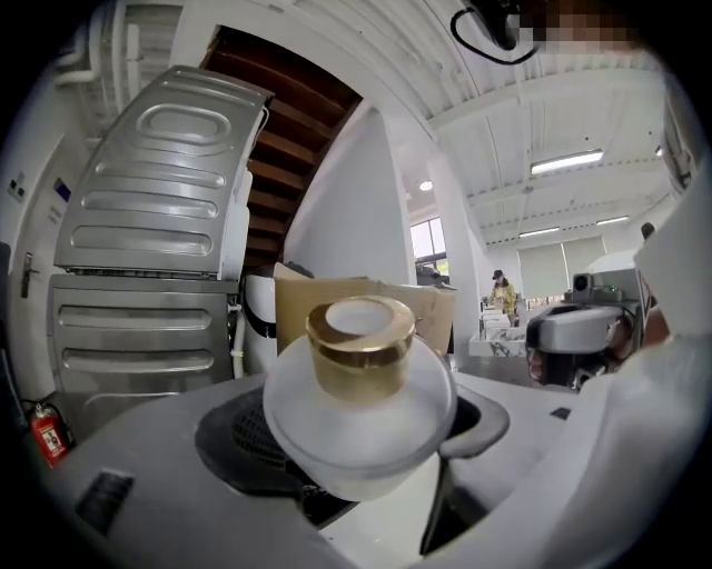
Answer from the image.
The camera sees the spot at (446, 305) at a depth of 0.55 m.
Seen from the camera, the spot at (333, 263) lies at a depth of 1.37 m.
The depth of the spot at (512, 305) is 2.04 m.
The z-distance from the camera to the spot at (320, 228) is 1.53 m.
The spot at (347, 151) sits 1.31 m from the camera.
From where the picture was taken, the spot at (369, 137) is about 1.12 m away.
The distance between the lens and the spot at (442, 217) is 1.54 m.
